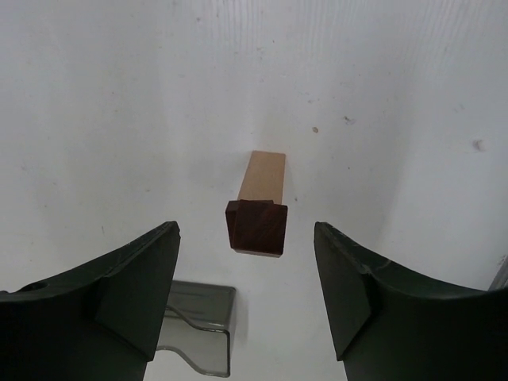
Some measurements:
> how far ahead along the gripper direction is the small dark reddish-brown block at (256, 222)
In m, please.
0.023 m
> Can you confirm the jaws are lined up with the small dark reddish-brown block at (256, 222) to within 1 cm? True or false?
false
